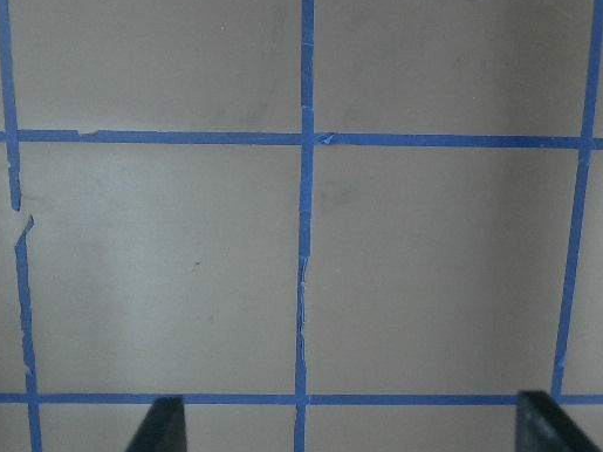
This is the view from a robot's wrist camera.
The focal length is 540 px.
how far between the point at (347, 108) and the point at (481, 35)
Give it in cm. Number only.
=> 12.4
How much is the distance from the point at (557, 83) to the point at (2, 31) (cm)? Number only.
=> 45.4
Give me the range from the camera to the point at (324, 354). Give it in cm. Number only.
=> 49.8
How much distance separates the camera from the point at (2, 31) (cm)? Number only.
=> 43.2
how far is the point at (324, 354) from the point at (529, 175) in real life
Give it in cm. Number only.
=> 23.9
